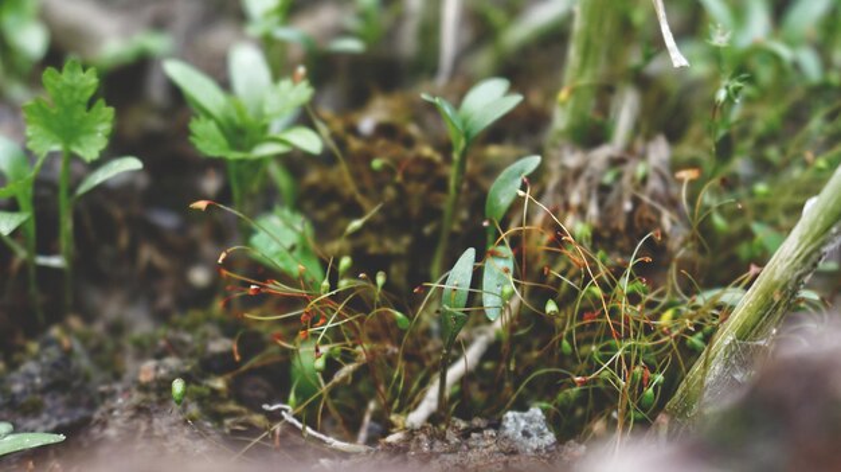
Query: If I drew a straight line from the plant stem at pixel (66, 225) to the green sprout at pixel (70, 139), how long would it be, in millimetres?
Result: 16 millimetres.
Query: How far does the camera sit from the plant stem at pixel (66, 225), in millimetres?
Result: 172 millimetres.
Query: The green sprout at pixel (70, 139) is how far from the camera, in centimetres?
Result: 16.5 centimetres.
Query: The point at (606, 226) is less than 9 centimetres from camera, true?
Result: No.
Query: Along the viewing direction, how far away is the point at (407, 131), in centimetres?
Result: 19.5 centimetres.
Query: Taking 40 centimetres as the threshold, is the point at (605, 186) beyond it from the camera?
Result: No.
